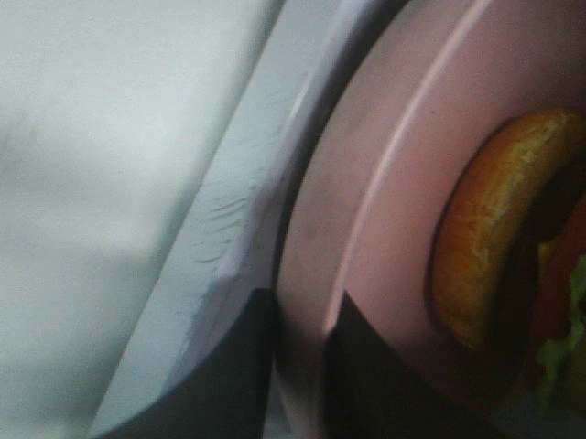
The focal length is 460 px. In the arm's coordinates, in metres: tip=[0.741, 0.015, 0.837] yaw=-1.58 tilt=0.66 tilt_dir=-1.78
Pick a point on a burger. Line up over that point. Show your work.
Burger: pixel (494, 219)
Spot straight below the gripper: (239, 271)
Gap right in the image ≈ 0.092 m
Gap up in the image ≈ 0.000 m
Image right, in the arm's axes = (cos(yaw), sin(yaw)) = (cos(-1.58), sin(-1.58)) = (-0.009, -1.000)
Image up, in the arm's axes = (-sin(yaw), cos(yaw)) = (1.000, -0.009)
Move = gap right · image right + gap up · image up = 0.092 · (-0.009, -1.000) + 0.000 · (1.000, -0.009) = (-0.001, -0.092) m
Target = tip + move = (0.741, 0.015) + (-0.001, -0.092) = (0.740, -0.077) m
Length of the move = √((-0.001)² + (-0.092)²) = 0.092 m
Lined up before moving (within 0.02 m)? 0.092 ≥ 0.02, so no
